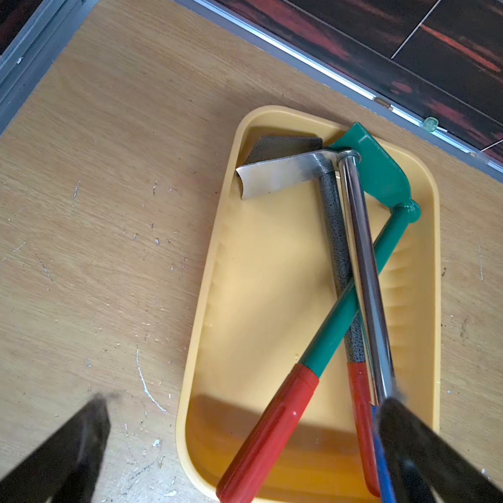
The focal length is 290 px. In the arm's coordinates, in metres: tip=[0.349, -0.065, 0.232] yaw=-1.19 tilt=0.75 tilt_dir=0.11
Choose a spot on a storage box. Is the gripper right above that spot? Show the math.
Storage box: at (260, 281)
Spot straight below the gripper: (192, 363)
Gap right in the image: about 0.083 m
Gap up in the image: about 0.076 m
Image right, in the arm's axes = (cos(yaw), sin(yaw)) = (cos(-1.19), sin(-1.19)) = (0.372, -0.928)
Image up, in the arm's axes = (-sin(yaw), cos(yaw)) = (0.928, 0.372)
Move = gap right * image right + gap up * image up = 0.083 * (0.372, -0.928) + 0.076 * (0.928, 0.372) = (0.101, -0.049) m
Goal = tip + move = (0.349, -0.065) + (0.101, -0.049) = (0.450, -0.114) m
Distance to move = sqrt(0.101^2 + (-0.049)^2) = 0.112 m
Lined up (within 0.02 m)? 0.112 >= 0.02, so no
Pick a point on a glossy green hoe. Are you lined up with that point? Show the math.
Glossy green hoe: at (345, 319)
Spot straight below the gripper: (192, 363)
Gap right in the image: about 0.142 m
Gap up in the image: about 0.032 m
Image right, in the arm's axes = (cos(yaw), sin(yaw)) = (cos(-1.19), sin(-1.19)) = (0.372, -0.928)
Image up, in the arm's axes = (-sin(yaw), cos(yaw)) = (0.928, 0.372)
Move = gap right * image right + gap up * image up = 0.142 * (0.372, -0.928) + 0.032 * (0.928, 0.372) = (0.083, -0.120) m
Goal = tip + move = (0.349, -0.065) + (0.083, -0.120) = (0.432, -0.185) m
Distance to move = sqrt(0.083^2 + (-0.120)^2) = 0.146 m
Lined up (within 0.02 m)? 0.146 >= 0.02, so no
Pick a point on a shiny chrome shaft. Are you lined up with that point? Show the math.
Shiny chrome shaft: at (366, 277)
Spot straight below the gripper: (192, 363)
Gap right in the image: about 0.159 m
Gap up in the image: about 0.069 m
Image right, in the arm's axes = (cos(yaw), sin(yaw)) = (cos(-1.19), sin(-1.19)) = (0.372, -0.928)
Image up, in the arm's axes = (-sin(yaw), cos(yaw)) = (0.928, 0.372)
Move = gap right * image right + gap up * image up = 0.159 * (0.372, -0.928) + 0.069 * (0.928, 0.372) = (0.123, -0.122) m
Goal = tip + move = (0.349, -0.065) + (0.123, -0.122) = (0.472, -0.187) m
Distance to move = sqrt(0.123^2 + (-0.122)^2) = 0.173 m
Lined up (within 0.02 m)? 0.173 >= 0.02, so no
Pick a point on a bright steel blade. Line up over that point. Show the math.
Bright steel blade: at (279, 175)
Spot straight below the gripper: (192, 363)
Gap right in the image: about 0.094 m
Gap up in the image: about 0.183 m
Image right, in the arm's axes = (cos(yaw), sin(yaw)) = (cos(-1.19), sin(-1.19)) = (0.372, -0.928)
Image up, in the arm's axes = (-sin(yaw), cos(yaw)) = (0.928, 0.372)
Move = gap right * image right + gap up * image up = 0.094 * (0.372, -0.928) + 0.183 * (0.928, 0.372) = (0.205, -0.019) m
Goal = tip + move = (0.349, -0.065) + (0.205, -0.019) = (0.554, -0.084) m
Distance to move = sqrt(0.205^2 + (-0.019)^2) = 0.206 m
Already lined up (within 0.02 m)? 0.206 >= 0.02, so no
